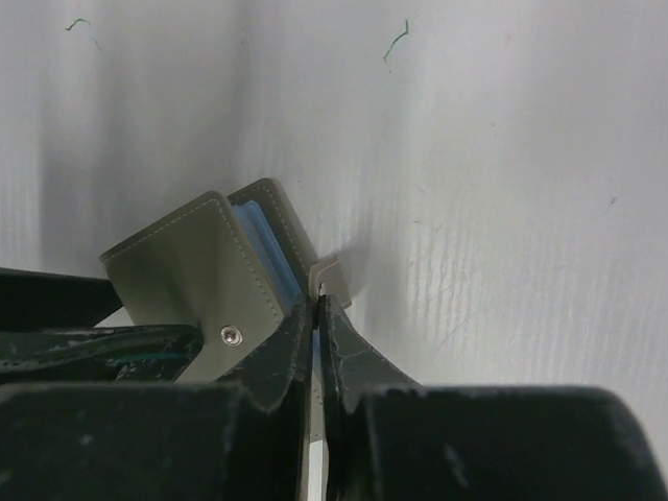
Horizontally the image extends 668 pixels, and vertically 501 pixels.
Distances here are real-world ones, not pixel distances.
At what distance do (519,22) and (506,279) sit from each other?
0.325 feet

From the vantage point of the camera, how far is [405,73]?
0.584 feet

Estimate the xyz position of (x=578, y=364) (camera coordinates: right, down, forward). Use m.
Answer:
(0.102, 0.047, 0.189)

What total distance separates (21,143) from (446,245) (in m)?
0.19

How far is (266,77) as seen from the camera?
18.2cm

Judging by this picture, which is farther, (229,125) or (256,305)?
(229,125)

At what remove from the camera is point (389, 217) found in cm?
18.7

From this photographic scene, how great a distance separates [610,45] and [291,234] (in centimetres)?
14.1

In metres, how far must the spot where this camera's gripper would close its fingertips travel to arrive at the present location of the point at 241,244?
0.04

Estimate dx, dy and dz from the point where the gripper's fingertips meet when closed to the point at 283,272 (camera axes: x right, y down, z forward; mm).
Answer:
(-14, -9, 27)

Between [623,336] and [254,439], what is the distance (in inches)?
7.46

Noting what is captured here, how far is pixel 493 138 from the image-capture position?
179mm

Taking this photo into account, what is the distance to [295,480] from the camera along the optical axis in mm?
64

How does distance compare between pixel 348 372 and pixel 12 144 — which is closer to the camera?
pixel 348 372

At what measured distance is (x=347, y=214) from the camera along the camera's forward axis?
18.8 cm

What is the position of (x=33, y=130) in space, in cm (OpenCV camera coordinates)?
(-13.2, -5.3, 19.3)

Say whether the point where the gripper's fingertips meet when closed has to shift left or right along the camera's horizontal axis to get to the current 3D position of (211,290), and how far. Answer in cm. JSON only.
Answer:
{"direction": "left", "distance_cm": 4.0}

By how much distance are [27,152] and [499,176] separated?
0.665 feet

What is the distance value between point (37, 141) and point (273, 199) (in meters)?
0.11

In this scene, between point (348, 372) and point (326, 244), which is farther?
point (326, 244)

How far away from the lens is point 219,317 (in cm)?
17.0

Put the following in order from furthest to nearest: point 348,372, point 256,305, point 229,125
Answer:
point 229,125 → point 256,305 → point 348,372

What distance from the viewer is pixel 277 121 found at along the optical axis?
0.606 feet

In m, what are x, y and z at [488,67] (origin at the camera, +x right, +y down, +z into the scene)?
(0.060, -0.071, 0.175)

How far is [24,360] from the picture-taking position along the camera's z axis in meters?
0.10

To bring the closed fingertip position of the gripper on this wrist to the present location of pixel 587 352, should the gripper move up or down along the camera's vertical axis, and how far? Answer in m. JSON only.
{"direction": "down", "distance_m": 0.025}

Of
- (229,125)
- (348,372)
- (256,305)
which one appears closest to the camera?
(348,372)
